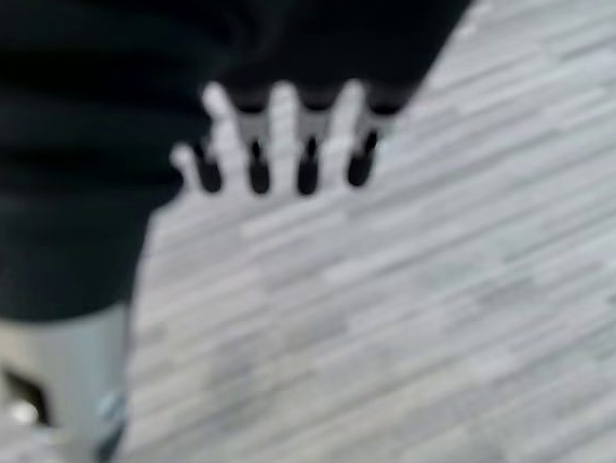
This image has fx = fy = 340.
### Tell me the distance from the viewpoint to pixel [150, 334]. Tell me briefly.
Maybe 0.644 m.

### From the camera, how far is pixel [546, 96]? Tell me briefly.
Maybe 0.884 m.

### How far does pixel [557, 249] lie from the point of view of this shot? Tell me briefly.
It's about 0.717 m away.

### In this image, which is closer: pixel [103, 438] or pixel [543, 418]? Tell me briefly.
Pixel [103, 438].

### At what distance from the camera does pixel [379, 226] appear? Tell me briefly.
The depth is 0.740 m.

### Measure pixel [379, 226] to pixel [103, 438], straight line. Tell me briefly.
They're about 0.599 m apart.

